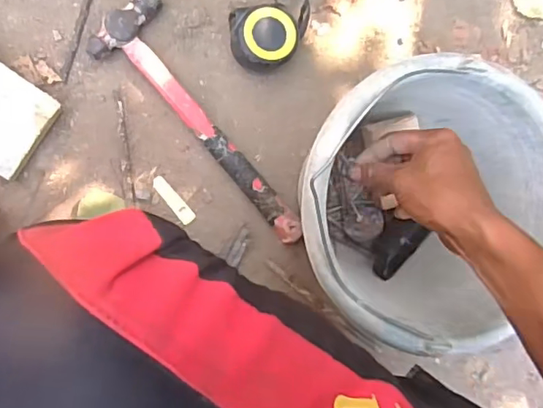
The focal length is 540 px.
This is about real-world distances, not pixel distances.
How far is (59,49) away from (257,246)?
0.308 meters

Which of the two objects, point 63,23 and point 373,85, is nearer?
point 373,85

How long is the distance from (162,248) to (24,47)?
42.5cm

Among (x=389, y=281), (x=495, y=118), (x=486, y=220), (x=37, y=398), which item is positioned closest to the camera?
(x=37, y=398)

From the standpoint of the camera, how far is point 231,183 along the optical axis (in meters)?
0.602

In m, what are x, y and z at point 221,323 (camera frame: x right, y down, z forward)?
(-0.019, 0.043, 0.200)

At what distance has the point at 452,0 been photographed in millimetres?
675

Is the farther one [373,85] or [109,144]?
[109,144]

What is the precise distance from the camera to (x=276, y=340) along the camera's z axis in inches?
8.72

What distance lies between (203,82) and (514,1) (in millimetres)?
408

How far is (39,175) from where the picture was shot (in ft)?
1.779

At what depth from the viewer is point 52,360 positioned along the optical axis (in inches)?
6.09

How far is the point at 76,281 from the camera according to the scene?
0.170 m

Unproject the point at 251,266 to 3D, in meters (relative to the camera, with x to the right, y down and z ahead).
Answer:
(-0.025, 0.070, 0.632)

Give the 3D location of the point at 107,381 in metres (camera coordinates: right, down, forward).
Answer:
(-0.048, 0.051, 0.157)

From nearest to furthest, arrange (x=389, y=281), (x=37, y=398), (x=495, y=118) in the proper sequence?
(x=37, y=398)
(x=495, y=118)
(x=389, y=281)

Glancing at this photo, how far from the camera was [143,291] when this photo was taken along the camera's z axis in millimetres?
184

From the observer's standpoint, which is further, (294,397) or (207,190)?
(207,190)

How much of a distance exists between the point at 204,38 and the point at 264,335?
1.449 feet

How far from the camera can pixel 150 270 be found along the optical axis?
0.193m

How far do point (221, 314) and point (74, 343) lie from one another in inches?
2.34

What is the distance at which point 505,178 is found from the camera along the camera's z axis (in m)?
0.606

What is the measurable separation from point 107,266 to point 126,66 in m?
0.426
